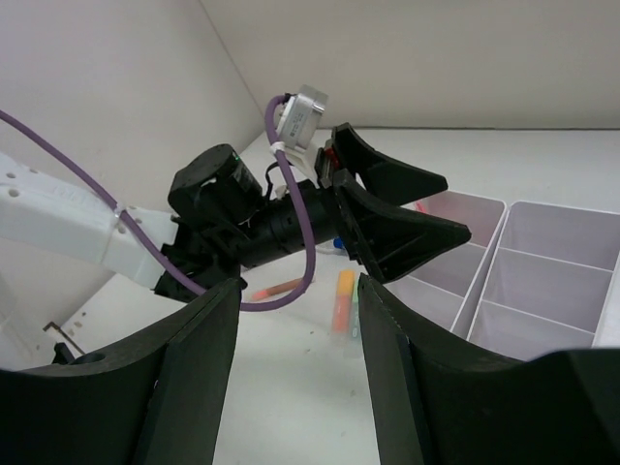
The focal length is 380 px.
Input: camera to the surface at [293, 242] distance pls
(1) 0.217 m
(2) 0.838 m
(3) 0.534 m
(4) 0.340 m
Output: 4
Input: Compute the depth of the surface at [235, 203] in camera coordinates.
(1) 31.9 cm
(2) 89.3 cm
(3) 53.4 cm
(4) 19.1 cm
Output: 1
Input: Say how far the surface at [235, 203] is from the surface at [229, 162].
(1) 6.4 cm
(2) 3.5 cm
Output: 2
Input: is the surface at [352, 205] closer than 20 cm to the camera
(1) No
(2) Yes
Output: 1
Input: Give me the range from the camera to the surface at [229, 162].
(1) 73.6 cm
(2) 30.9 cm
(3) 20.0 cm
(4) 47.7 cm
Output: 2
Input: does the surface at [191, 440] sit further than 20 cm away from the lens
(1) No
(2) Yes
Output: 1
